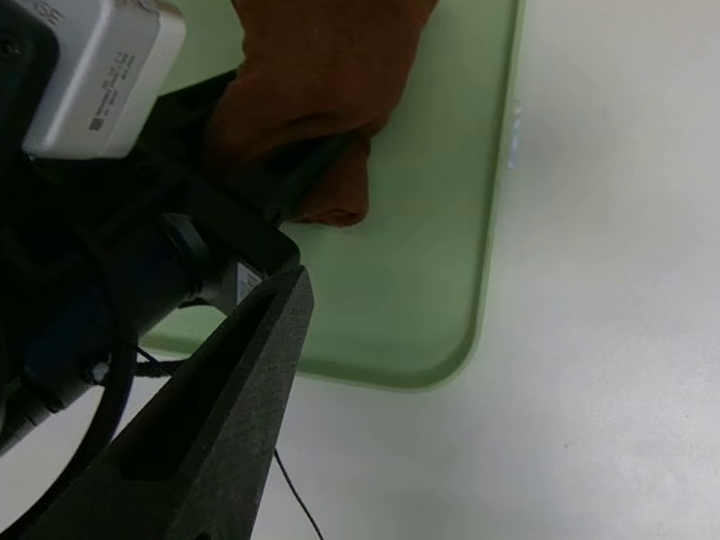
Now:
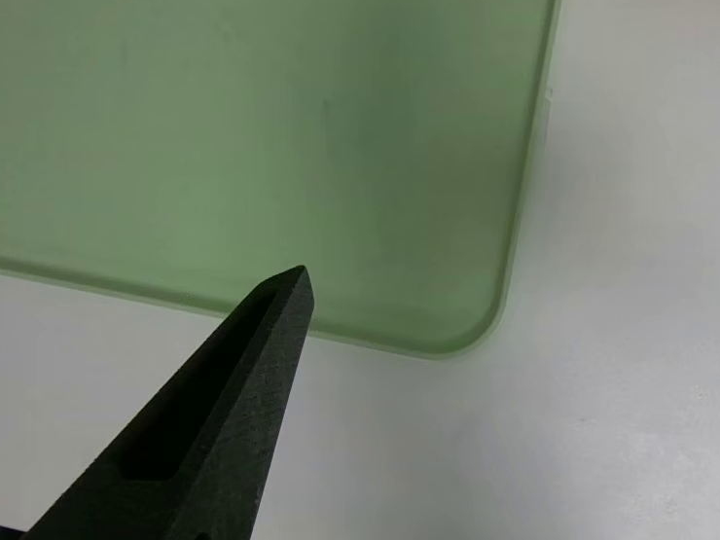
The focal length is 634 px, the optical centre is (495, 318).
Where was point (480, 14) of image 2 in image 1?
[437, 24]
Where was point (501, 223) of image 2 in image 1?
[473, 247]
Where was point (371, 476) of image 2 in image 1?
[355, 510]
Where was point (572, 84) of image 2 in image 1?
[540, 96]
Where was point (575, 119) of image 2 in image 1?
[545, 133]
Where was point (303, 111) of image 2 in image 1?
hidden
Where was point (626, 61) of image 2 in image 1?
[596, 69]
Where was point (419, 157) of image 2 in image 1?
[383, 181]
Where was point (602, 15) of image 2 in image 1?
[569, 19]
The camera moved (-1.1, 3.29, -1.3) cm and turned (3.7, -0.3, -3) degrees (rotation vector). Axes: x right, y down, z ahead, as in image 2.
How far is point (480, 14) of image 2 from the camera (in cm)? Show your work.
Same point in image 1: (437, 24)
Lens distortion: small
With the camera's turn undone = (437, 24) rotated by (-3.7, 0.3, 3) degrees = (456, 70)
Disparity in y = 70 - 14 = 56 px
Pixels from centre = 70 - 318 = -248 px
Depth = (focal length * move down - pixels from centre * move ahead) / disparity = (634 * 3.29 - (-248) * (-1.3)) / 56 = (2085.86 - 322.4) / 56 = 1763.46 / 56 = 31.5 cm
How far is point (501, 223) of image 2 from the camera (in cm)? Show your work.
Same point in image 1: (473, 247)
Lens distortion: small
With the camera's turn undone = (473, 247) rotated by (-3.7, 0.3, 3) degrees = (479, 287)
Disparity in y = 287 - 223 = 64 px
Pixels from centre = 287 - 318 = -31 px
Depth = (focal length * move down - pixels from centre * move ahead) / disparity = (634 * 3.29 - (-31) * (-1.3)) / 64 = (2085.86 - 40.3) / 64 = 2045.56 / 64 = 32.0 cm
